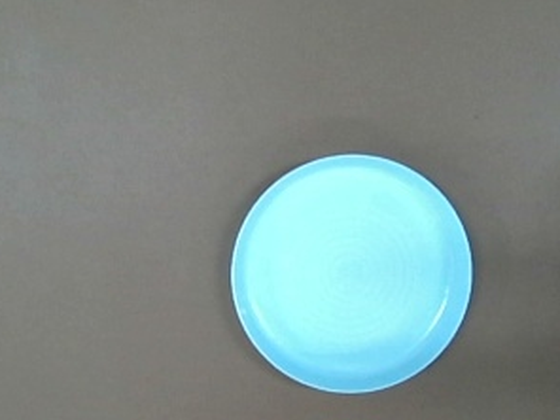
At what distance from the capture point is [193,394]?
1.921 ft

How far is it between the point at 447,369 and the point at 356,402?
0.078m

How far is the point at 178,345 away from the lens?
1.919ft

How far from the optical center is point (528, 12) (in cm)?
58.2

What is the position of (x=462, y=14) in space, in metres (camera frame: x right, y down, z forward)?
(0.140, -0.149, 0.582)

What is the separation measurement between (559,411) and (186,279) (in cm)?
32.1

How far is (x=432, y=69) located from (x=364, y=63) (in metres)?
0.053

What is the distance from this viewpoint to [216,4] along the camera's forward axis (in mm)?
581

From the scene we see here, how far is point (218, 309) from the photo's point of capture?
58.4cm

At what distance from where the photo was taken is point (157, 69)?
1.908ft

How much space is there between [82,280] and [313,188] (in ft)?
0.652

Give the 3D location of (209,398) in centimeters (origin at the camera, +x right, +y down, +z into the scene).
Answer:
(-5.8, 15.4, 58.6)

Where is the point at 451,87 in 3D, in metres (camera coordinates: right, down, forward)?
(0.133, -0.094, 0.583)

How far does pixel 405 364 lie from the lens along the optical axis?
0.576m

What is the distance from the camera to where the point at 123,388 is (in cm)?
58.5

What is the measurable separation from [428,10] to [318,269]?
217mm

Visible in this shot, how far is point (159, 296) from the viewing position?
1.916 ft

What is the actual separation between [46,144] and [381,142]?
264mm
